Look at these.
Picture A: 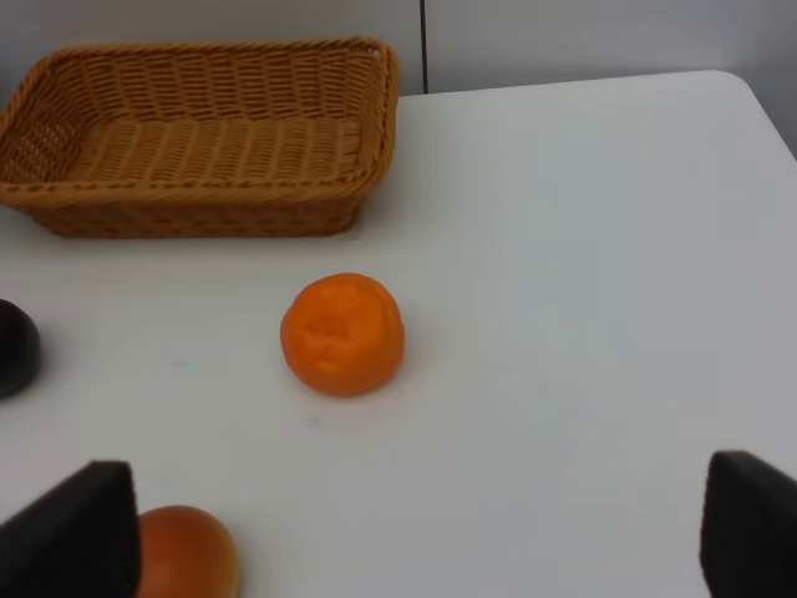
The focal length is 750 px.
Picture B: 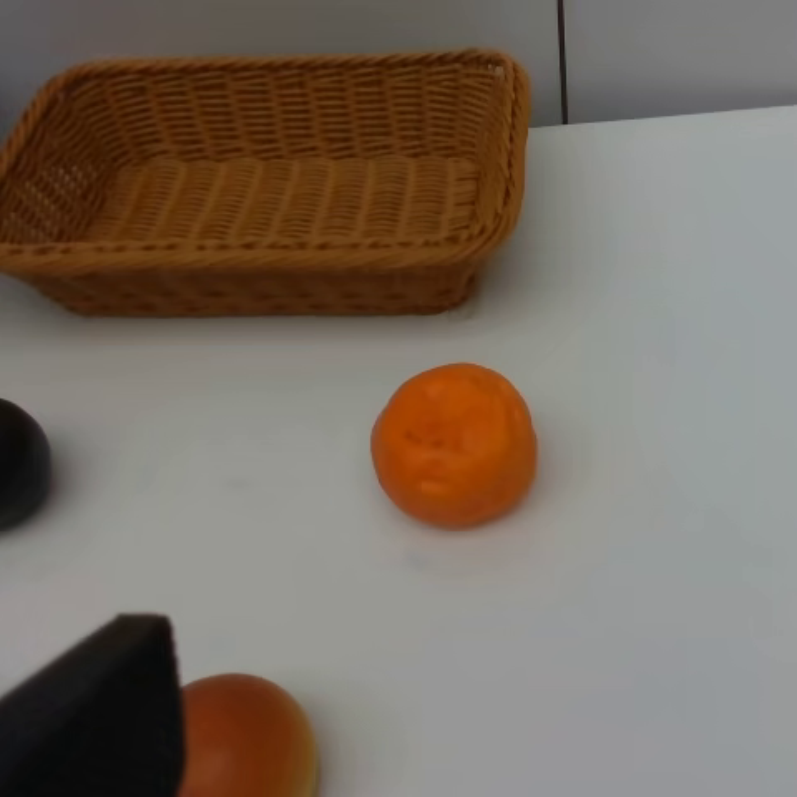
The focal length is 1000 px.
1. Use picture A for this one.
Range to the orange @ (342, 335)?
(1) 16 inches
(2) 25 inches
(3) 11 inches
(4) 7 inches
(1) 16 inches
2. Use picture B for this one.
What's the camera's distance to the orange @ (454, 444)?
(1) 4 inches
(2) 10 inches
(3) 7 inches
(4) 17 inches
(4) 17 inches
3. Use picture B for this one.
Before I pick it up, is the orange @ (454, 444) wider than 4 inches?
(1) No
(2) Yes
(1) No
